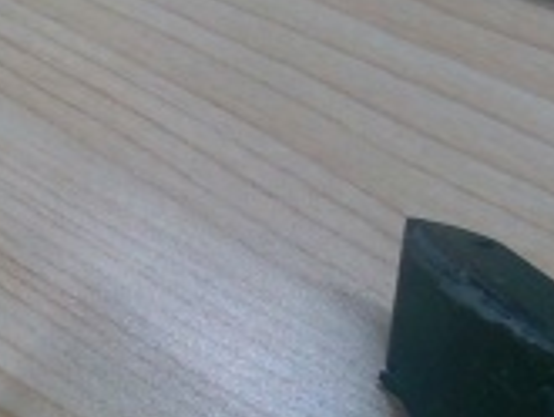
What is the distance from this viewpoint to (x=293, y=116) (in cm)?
13.8

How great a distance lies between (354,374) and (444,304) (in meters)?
0.032

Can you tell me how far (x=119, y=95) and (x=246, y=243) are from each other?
41 millimetres

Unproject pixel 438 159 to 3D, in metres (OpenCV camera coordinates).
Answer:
(0.026, -0.008, 0.133)

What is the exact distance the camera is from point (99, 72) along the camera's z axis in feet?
0.471

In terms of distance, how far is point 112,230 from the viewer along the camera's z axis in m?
0.123

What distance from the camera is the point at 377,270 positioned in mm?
121

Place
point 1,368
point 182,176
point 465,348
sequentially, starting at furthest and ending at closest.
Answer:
point 182,176, point 1,368, point 465,348

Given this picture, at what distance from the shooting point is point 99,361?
11.0cm

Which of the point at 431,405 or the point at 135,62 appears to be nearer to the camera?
the point at 431,405

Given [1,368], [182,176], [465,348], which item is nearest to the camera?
[465,348]

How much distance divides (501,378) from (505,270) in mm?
13

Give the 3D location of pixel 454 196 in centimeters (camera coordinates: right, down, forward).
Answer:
(2.8, -0.2, 12.9)

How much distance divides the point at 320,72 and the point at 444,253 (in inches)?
2.59

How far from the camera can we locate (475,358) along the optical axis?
7.9 centimetres

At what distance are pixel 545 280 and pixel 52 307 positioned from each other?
7.2cm

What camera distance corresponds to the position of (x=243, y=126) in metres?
0.137

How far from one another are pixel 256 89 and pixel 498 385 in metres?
0.081

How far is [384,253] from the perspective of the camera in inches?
4.83

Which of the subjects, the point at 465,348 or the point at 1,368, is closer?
the point at 465,348

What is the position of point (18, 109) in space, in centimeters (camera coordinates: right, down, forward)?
(-5.1, -2.0, 13.7)

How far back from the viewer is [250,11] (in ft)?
0.501
